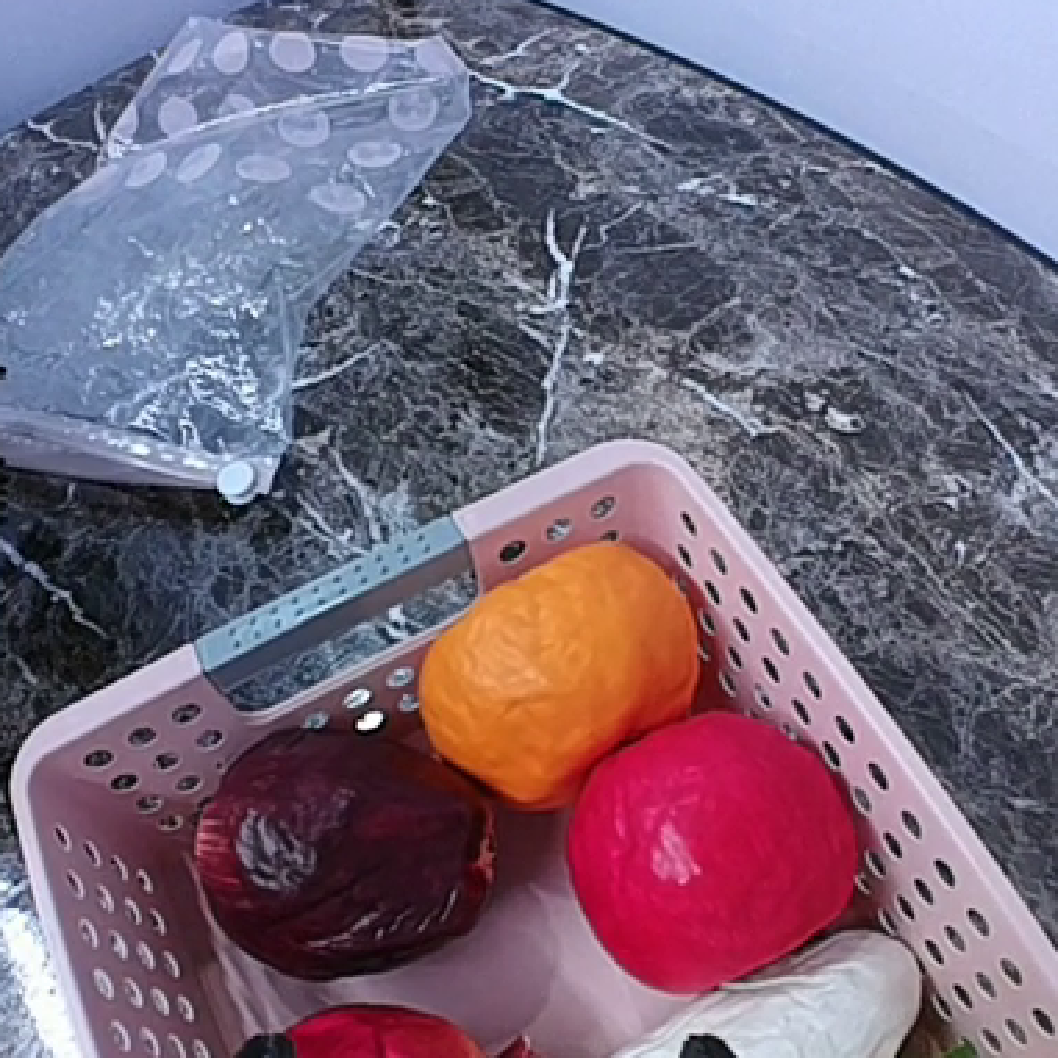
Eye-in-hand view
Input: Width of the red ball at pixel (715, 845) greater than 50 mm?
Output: yes
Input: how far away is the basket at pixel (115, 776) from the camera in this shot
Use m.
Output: About 0.261 m.
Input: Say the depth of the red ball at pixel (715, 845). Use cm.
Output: Depth: 21.2 cm.
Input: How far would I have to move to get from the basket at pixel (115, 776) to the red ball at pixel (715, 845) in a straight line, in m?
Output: That's roughly 0.169 m.
